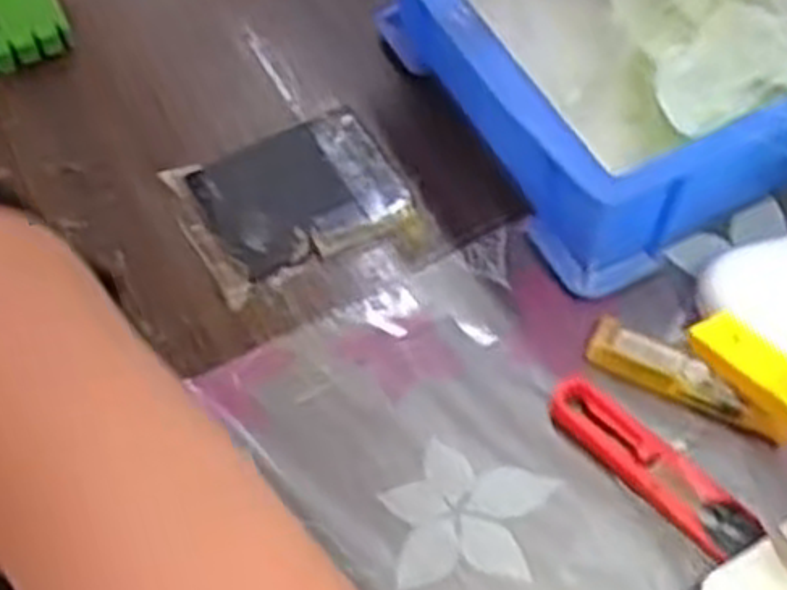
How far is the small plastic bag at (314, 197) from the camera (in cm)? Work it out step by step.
Endpoints: (208, 234), (392, 158)
Actual span ≈ 8.2 cm
Span in the image = √((392 − 208)² + (234 − 158)²) = 199 px
Focal length ≈ 1220 px
Distance from the camera = focal length × actual span / span in the image = 1220 × 8.2 / 199 = 50.3 cm
